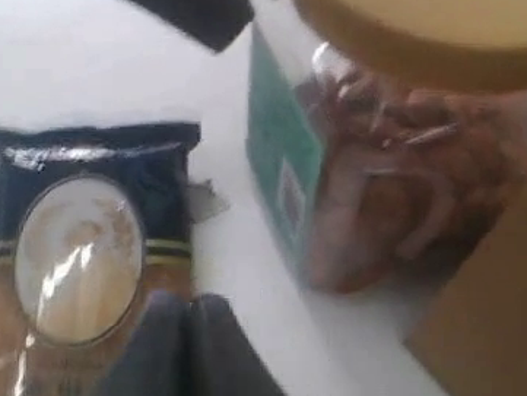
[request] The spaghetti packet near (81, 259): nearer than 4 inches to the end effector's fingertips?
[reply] nope
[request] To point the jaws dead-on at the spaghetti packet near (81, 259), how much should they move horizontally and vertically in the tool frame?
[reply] 1.6 inches to the left and 2.6 inches down
